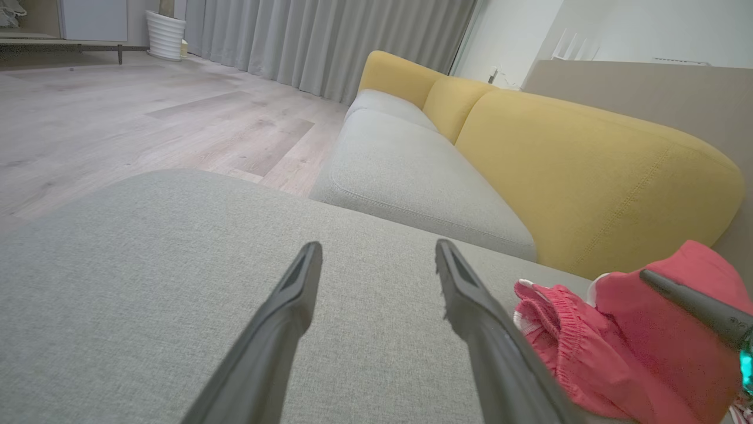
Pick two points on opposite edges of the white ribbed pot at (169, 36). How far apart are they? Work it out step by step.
Actual span ≈ 28.7 cm
Edge pixels: (148, 34), (182, 38)
Span in pixels = √((182 - 148)² + (38 - 34)²) = 34 px
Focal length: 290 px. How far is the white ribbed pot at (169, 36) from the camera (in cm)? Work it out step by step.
Distance from the camera = focal length × actual span / span in pixels = 290 × 28.7 / 34 = 244.8 cm
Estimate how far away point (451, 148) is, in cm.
126.3
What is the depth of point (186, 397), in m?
0.17
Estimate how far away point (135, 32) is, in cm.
239.5
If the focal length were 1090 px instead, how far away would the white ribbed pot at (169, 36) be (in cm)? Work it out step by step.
Distance from the camera = focal length × actual span / span in pixels = 1090 × 28.7 / 34 = 920.1 cm
